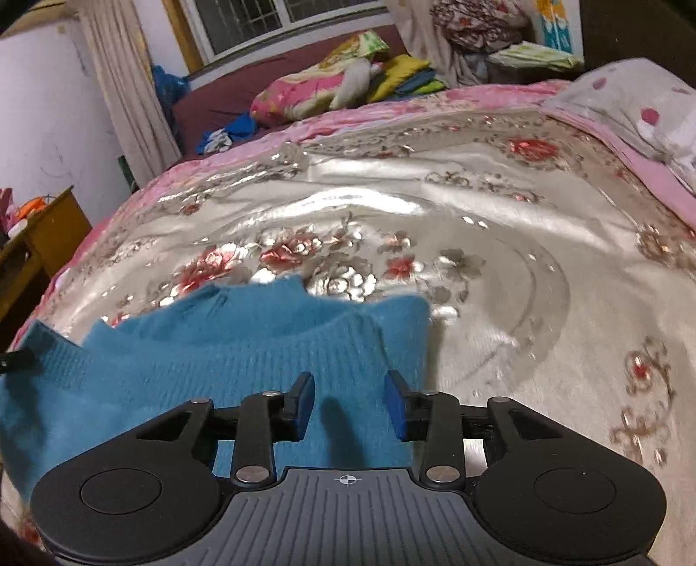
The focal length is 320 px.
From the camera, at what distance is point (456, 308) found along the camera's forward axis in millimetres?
255

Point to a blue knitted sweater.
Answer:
(244, 361)

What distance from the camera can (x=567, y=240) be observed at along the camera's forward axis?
0.284 metres

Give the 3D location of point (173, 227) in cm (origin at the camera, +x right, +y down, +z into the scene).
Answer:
(-35.4, -15.0, 57.6)

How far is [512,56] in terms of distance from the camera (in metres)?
0.927

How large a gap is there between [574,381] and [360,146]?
561 mm

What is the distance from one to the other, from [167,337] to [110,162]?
2.416 metres

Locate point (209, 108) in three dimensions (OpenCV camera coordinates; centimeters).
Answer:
(-93.1, -128.4, 173.4)

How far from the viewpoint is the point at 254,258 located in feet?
1.293

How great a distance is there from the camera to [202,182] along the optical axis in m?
0.757

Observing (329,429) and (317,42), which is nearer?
(329,429)

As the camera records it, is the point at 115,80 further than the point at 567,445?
Yes

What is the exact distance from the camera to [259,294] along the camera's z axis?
320mm

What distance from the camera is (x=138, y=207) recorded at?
2.931 ft

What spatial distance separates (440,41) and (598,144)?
148.2 cm

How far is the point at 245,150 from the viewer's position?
92.3 centimetres

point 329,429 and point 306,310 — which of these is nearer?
point 329,429

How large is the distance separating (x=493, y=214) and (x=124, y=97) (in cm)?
245.8
